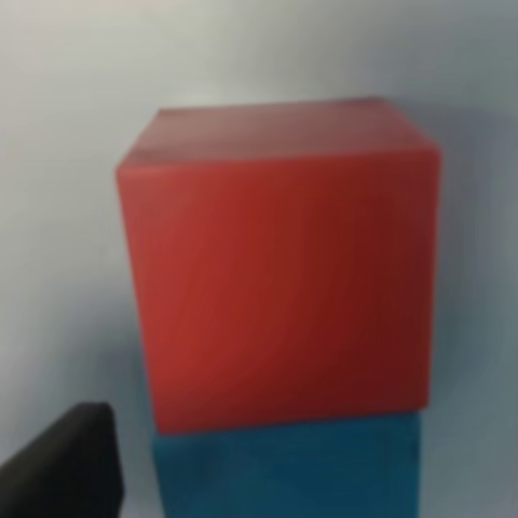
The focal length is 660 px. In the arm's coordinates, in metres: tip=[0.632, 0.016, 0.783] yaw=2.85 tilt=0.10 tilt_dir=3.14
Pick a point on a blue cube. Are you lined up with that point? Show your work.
Blue cube: at (288, 469)
Going straight down, the gripper lands at: (313, 423)
Error right in the image ~ -0.007 m
Error up in the image ~ 0.005 m, ignoring height (the point only appears below the landing spot because of the viewpoint)
Image right, in the arm's axes = (cos(yaw), sin(yaw)) = (cos(2.85), sin(2.85)) = (-0.958, 0.287)
Image up, in the arm's axes = (-sin(yaw), cos(yaw)) = (-0.287, -0.958)
Move = error right * image right + error up * image up = -0.007 * (-0.958, 0.287) + 0.005 * (-0.287, -0.958) = (0.005, -0.007) m
Target = tip + move = (0.632, 0.016) + (0.005, -0.007) = (0.637, 0.009) m
Distance to move = sqrt(0.005**2 + (-0.007)**2) = 0.009 m
Lined up (within 0.02 m)? 0.009 < 0.02, so yes
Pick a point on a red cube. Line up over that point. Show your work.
Red cube: at (277, 260)
Going straight down, the gripper lands at: (313, 423)
Error right in the image ~ -0.009 m
Error up in the image ~ 0.039 m
Image right, in the arm's axes = (cos(yaw), sin(yaw)) = (cos(2.85), sin(2.85)) = (-0.958, 0.287)
Image up, in the arm's axes = (-sin(yaw), cos(yaw)) = (-0.287, -0.958)
Move = error right * image right + error up * image up = -0.009 * (-0.958, 0.287) + 0.039 * (-0.287, -0.958) = (-0.003, -0.040) m
Target = tip + move = (0.632, 0.016) + (-0.003, -0.040) = (0.629, -0.024) m
Distance to move = sqrt((-0.003)**2 + (-0.040)**2) = 0.040 m
Lined up already (within 0.02 m)? 0.040 >= 0.02, so no
